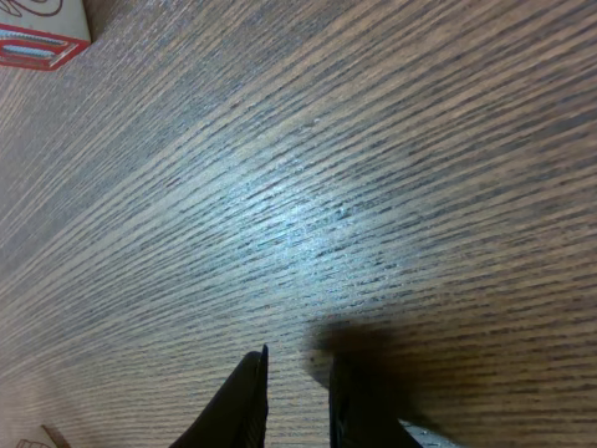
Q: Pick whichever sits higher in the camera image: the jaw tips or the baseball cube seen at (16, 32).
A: the baseball cube seen at (16, 32)
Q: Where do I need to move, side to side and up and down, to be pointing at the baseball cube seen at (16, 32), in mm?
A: left 81 mm; up 73 mm
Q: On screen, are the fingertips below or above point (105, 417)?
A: above
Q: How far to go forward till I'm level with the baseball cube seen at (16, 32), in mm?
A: roughly 54 mm
